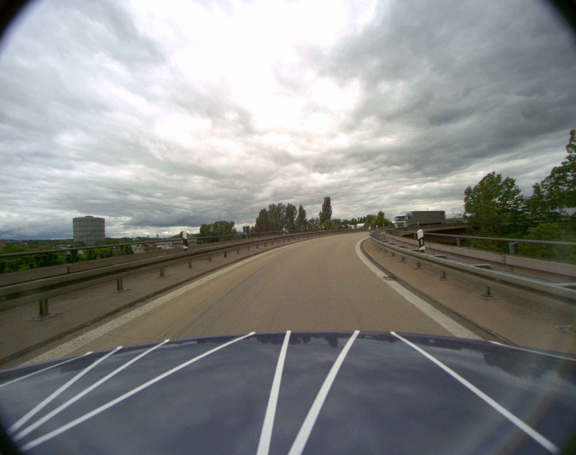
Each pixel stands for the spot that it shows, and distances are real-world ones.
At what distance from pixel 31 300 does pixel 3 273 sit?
30587mm

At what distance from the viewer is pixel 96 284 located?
3.93 metres

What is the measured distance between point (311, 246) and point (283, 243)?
3.62 meters

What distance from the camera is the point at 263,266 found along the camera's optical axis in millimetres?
8645

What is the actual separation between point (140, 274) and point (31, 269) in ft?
142

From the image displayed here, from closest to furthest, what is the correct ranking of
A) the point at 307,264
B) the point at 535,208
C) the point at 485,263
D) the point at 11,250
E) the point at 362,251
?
1. the point at 485,263
2. the point at 307,264
3. the point at 362,251
4. the point at 11,250
5. the point at 535,208

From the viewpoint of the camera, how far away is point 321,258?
10255 mm

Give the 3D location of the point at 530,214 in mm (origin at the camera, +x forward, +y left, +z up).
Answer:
(41482, -49438, 3064)

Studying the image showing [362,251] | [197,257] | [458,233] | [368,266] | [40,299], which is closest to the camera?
[40,299]

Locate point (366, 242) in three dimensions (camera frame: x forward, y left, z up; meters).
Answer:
(17.94, -6.86, -1.09)

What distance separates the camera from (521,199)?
1686 inches

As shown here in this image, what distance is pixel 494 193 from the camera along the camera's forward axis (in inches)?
1683

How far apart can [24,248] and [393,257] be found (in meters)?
51.9

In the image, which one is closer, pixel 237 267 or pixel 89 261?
pixel 237 267

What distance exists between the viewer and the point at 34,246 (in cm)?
3546

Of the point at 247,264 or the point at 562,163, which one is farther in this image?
the point at 562,163

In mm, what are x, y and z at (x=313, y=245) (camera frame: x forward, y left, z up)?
(16419, -1951, -1292)

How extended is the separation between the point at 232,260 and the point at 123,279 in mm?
5355

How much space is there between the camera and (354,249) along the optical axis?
45.5ft

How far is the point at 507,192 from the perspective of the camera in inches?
1780

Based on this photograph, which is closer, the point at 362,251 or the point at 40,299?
the point at 40,299

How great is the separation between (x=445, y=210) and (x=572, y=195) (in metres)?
18.4

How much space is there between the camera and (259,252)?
41.1ft
